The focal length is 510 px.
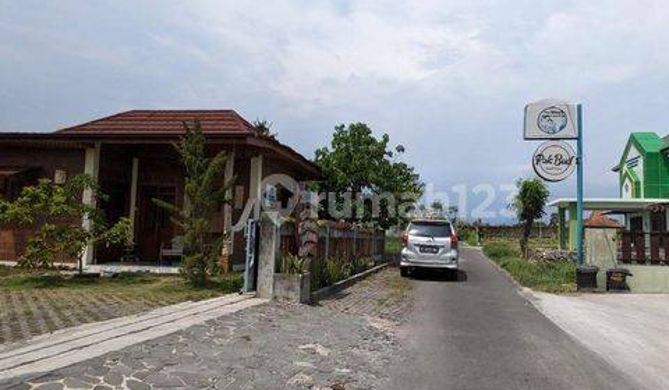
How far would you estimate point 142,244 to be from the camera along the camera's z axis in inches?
619

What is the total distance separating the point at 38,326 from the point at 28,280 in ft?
18.4

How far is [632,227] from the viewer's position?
1150 inches

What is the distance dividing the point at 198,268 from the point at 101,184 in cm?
580

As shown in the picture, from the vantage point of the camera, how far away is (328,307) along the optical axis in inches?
375

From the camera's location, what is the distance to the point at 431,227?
597 inches

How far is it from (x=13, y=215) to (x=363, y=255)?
10.2 metres

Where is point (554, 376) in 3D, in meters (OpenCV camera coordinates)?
(2.51, 2.08, 5.61)

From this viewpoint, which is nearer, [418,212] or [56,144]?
[56,144]

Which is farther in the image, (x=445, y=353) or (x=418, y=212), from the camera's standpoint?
(x=418, y=212)

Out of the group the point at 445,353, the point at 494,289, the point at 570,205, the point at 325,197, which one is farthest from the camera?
the point at 570,205

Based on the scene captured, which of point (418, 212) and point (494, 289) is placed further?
point (418, 212)

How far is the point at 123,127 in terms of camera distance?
1594 centimetres

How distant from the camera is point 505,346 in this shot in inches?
277

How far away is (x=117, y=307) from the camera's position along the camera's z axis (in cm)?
853

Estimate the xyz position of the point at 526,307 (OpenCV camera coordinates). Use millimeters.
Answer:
(4175, 2444, 10741)

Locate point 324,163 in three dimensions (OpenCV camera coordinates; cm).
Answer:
(-39, -135, 2234)

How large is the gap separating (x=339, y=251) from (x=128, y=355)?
9296 millimetres

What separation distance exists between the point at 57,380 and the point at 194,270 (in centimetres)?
616

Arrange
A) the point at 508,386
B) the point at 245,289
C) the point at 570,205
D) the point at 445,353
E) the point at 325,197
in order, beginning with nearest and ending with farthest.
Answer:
the point at 508,386, the point at 445,353, the point at 245,289, the point at 325,197, the point at 570,205

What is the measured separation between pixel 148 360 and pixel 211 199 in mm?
5550

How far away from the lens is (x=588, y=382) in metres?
5.42

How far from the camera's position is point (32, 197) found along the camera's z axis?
11.6m
